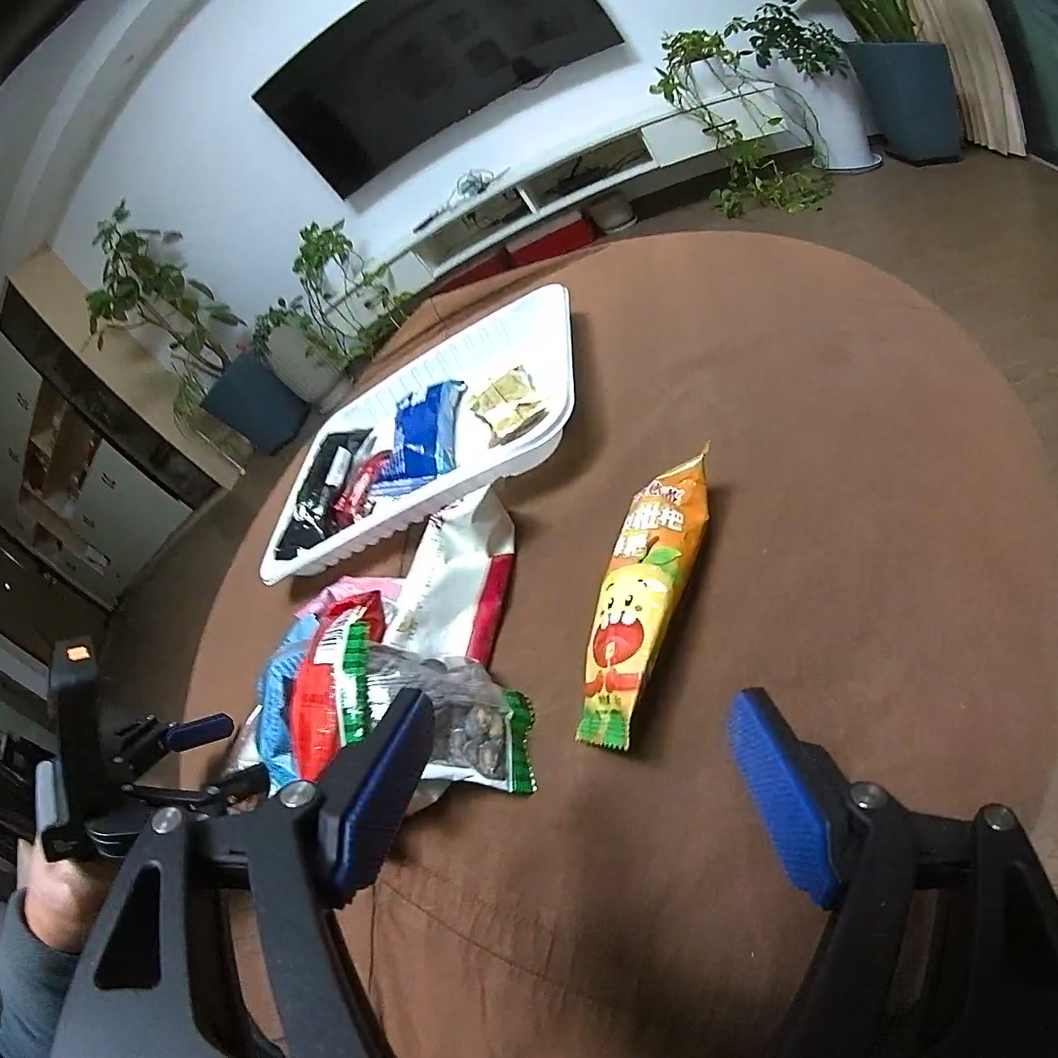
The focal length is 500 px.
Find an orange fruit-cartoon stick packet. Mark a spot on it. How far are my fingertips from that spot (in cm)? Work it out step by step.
Where the fingertips would meet: at (582, 703), depth ≈ 12.9 cm
Orange fruit-cartoon stick packet: at (643, 595), depth ≈ 15.7 cm
Ahead = object depth − fingertip depth = 15.7 − 12.9 = 2.8 cm
Right of the fingertips ≈ 2.0 cm
Down from the fingertips ≈ -2.7 cm
Total distance = √(ahead² + right² + down²) = √(2.8² + 2.0² + (-2.7)²) = 4.4 cm
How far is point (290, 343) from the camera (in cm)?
192.9
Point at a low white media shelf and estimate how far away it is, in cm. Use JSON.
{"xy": [545, 196], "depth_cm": 161.4}
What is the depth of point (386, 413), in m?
0.425
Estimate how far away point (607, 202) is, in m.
1.609
